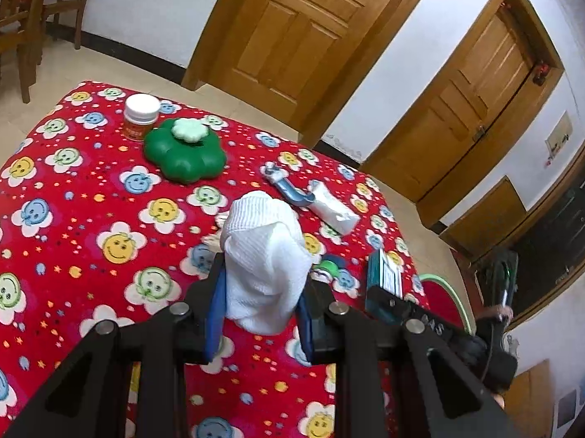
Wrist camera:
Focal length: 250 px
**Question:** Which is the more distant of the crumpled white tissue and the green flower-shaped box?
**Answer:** The green flower-shaped box.

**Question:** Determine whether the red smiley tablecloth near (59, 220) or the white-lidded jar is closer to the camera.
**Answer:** The red smiley tablecloth.

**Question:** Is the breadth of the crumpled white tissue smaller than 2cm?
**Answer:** No.

